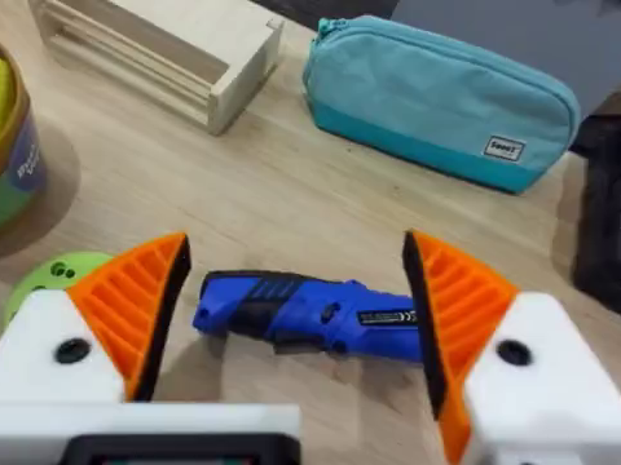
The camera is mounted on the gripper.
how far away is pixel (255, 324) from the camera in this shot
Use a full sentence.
In this image, the depth of pixel (255, 324) is roughly 0.315 m.
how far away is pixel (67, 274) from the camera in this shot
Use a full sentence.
In this image, the depth of pixel (67, 274) is roughly 0.314 m.
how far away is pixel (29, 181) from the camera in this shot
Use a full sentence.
In this image, the depth of pixel (29, 181) is roughly 0.311 m.
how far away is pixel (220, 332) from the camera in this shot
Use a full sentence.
In this image, the depth of pixel (220, 332) is roughly 0.336 m.
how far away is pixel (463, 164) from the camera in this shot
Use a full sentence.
In this image, the depth of pixel (463, 164) is roughly 0.427 m.
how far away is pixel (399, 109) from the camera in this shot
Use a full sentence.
In this image, the depth of pixel (399, 109) is roughly 0.402 m.
